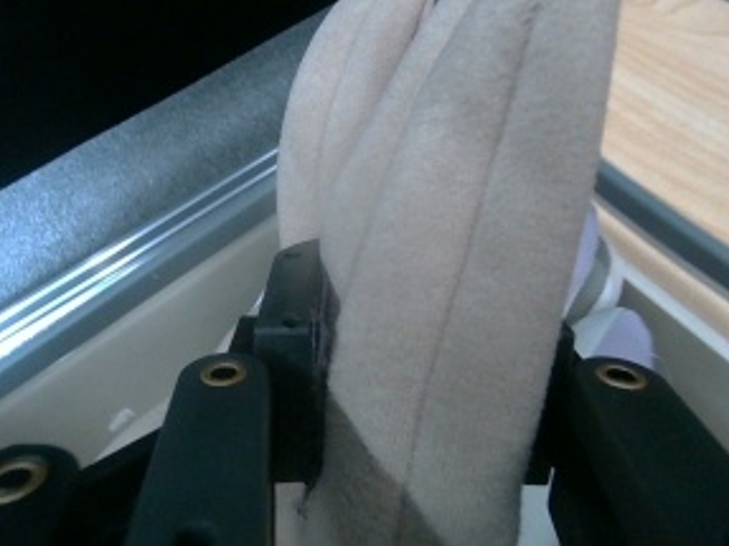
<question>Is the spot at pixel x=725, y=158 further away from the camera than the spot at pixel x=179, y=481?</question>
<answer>yes</answer>
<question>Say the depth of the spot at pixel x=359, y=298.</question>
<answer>7.5 cm</answer>
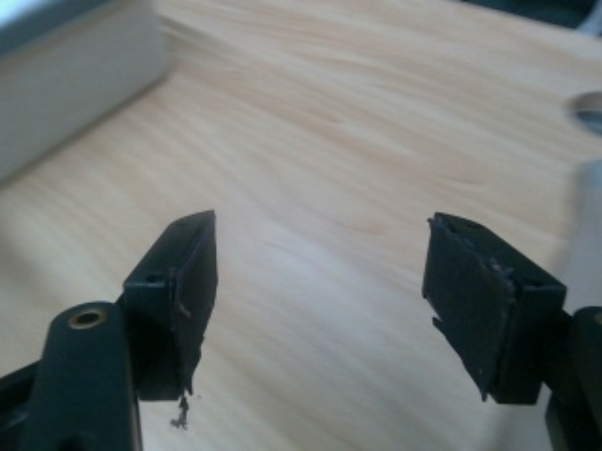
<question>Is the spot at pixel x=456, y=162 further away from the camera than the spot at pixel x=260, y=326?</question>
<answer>yes</answer>
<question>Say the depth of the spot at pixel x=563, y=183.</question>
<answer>24.0 cm</answer>
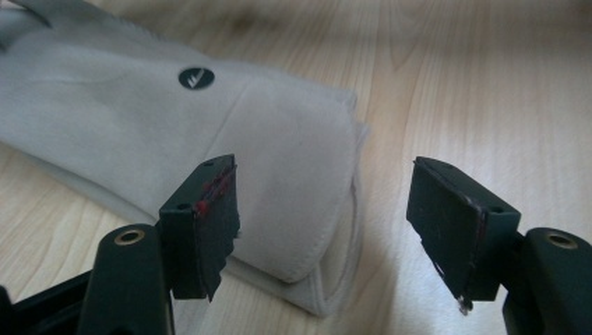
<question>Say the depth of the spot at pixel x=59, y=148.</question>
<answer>14.5 cm</answer>
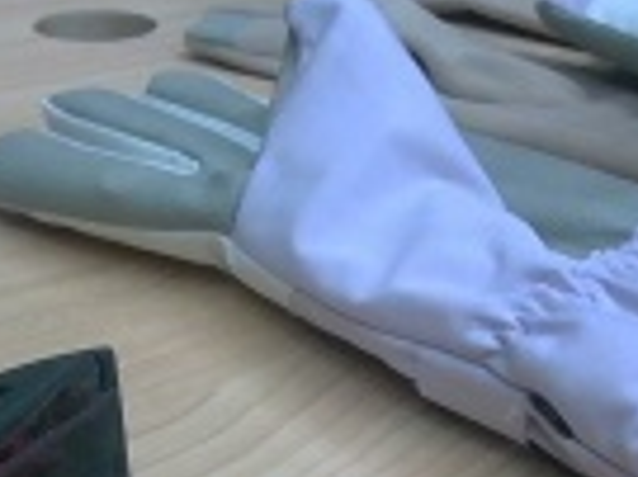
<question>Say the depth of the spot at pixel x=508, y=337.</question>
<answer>19.5 cm</answer>
